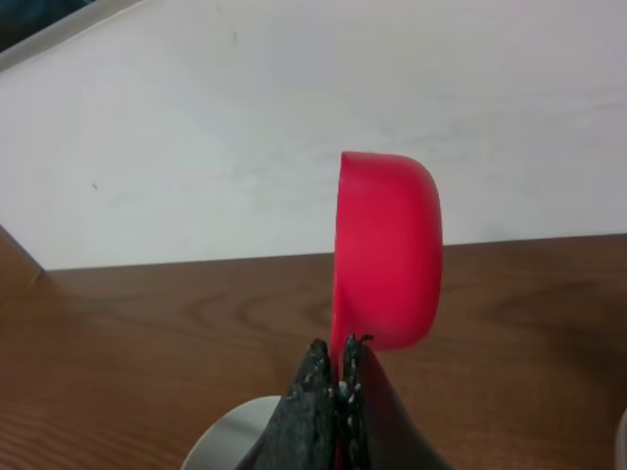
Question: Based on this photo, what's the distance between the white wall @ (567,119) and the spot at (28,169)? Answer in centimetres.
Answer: I get 78.5cm.

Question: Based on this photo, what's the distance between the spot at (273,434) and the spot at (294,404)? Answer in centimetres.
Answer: I get 0.9cm.

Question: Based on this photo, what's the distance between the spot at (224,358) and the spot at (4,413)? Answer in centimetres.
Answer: I get 34.1cm.

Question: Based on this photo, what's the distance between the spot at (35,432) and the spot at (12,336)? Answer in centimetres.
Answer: I get 30.0cm.

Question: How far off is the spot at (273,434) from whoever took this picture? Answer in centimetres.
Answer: It's about 6.7cm away.

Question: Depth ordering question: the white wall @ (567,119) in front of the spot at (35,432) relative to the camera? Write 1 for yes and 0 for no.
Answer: 1

